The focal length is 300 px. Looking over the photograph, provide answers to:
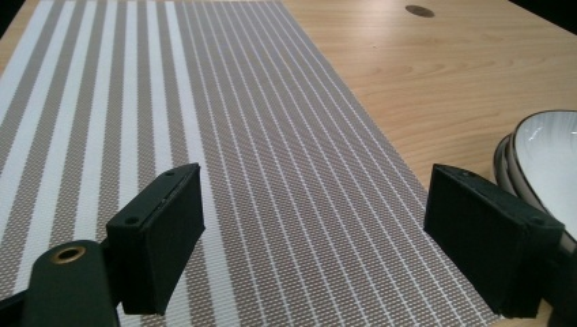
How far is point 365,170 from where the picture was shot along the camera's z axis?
0.23 meters

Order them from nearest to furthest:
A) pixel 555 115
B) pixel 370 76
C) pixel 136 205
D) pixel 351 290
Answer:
pixel 136 205 < pixel 351 290 < pixel 555 115 < pixel 370 76

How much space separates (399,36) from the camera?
40.5 cm

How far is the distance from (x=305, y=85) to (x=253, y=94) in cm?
5.5

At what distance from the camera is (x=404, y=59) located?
1.185ft

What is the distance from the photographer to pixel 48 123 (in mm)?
216

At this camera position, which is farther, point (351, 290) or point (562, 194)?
point (562, 194)

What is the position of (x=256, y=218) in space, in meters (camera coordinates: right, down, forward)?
(-0.020, 0.034, 0.186)

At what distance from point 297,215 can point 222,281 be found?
0.06 metres

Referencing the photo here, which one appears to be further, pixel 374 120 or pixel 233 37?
pixel 233 37

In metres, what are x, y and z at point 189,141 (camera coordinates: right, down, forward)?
(-0.074, -0.017, 0.222)

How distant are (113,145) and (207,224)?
9.7cm

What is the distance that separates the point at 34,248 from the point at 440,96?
0.36 m

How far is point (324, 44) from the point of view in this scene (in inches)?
14.16

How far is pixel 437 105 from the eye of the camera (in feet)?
0.99

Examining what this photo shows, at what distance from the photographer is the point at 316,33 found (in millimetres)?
378

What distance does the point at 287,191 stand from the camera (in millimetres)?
203
